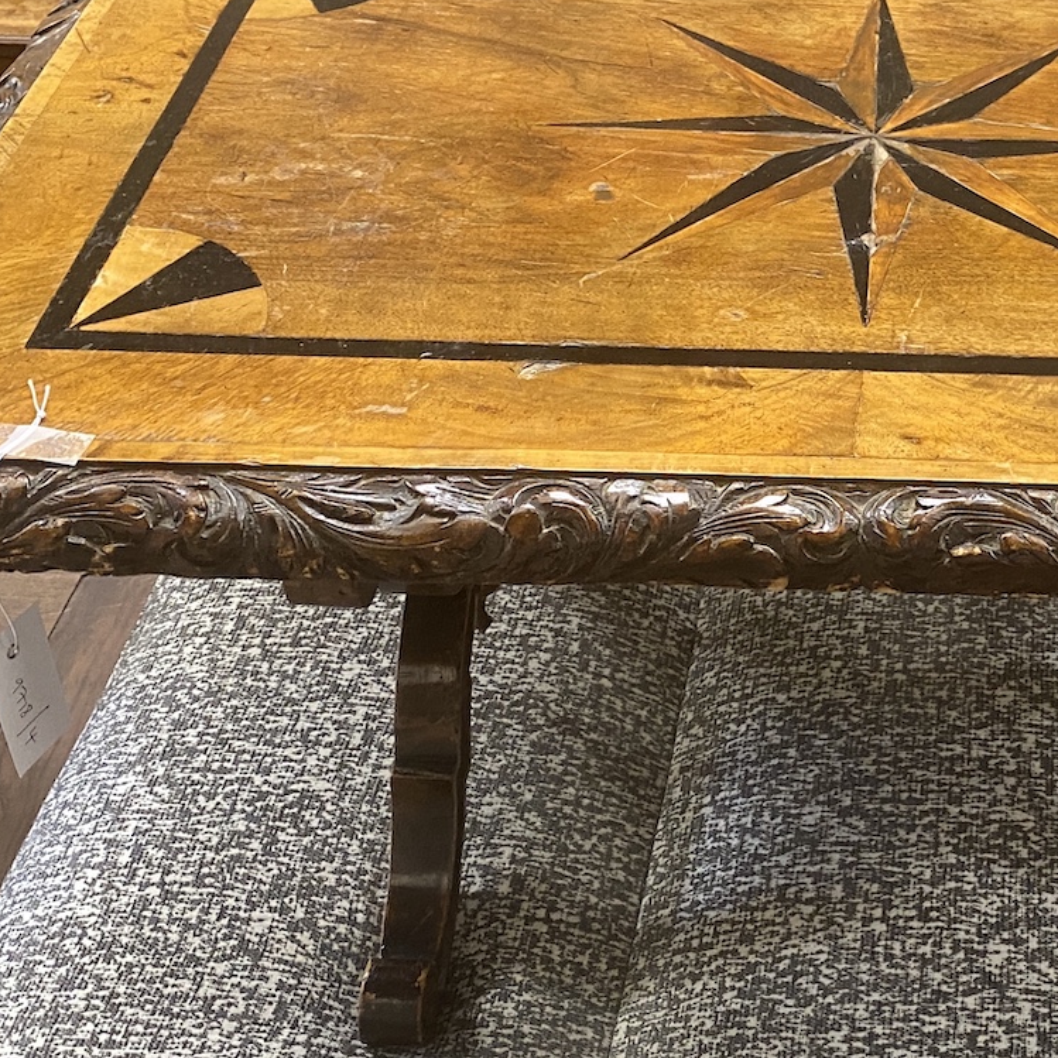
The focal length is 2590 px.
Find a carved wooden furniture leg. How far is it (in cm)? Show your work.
Pixel: (425, 817)
Edge pixels: (400, 1050), (445, 593)
Apparent size = sqrt((445 - 400)^2 + (1050 - 593)^2) = 459 px
True size ≈ 20.0 cm
Depth = focal length * true size / apparent size = 2590 * 20.0 / 459 = 112.9 cm
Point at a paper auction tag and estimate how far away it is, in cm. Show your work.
Pixel: (26, 690)
Edge pixels: (16, 616), (31, 769)
Apparent size = sqrt((31 - 16)^2 + (769 - 616)^2) = 154 px
True size ≈ 6.2 cm
Depth = focal length * true size / apparent size = 2590 * 6.2 / 154 = 104.3 cm
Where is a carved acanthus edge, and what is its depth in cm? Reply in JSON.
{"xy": [862, 512], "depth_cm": 92.5}
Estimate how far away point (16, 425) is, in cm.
95.4
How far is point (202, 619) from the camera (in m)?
1.357
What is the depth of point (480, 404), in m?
0.964
